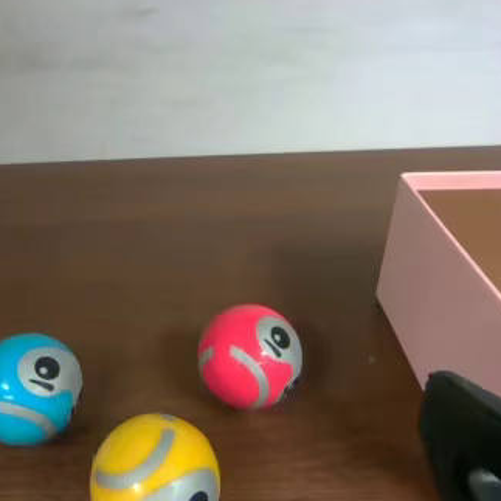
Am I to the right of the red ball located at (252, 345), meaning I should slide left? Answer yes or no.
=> No
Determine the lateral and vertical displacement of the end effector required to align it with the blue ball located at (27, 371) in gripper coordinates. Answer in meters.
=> To line the gripper up with the blue ball located at (27, 371) in its own frame, it should move 0.080 m to the left and 0.106 m down.
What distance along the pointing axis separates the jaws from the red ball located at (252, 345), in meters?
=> 0.142 m ahead.
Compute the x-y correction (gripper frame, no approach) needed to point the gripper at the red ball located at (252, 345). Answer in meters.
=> Aligning the claw with the red ball located at (252, 345) in the end effector's frame takes 0.036 m to the right and 0.105 m down.
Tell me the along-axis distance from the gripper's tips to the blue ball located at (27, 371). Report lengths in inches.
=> 4.9 in in the pointing direction.
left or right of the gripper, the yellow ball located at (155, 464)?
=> Should be left.
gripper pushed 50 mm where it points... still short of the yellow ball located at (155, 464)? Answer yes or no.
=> Yes
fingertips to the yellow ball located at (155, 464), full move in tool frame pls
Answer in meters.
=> Go 0.012 m to the left, 0.109 m down and 0.072 m forward.
